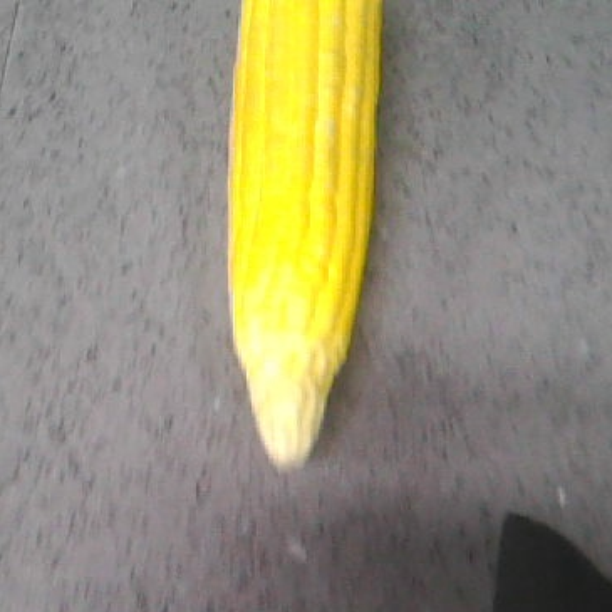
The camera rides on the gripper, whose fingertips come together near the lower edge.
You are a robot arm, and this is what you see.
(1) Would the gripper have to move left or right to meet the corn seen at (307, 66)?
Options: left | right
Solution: right
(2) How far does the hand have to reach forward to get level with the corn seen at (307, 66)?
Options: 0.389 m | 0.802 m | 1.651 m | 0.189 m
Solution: 0.189 m
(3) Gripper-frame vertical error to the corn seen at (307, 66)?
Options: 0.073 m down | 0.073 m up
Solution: 0.073 m up
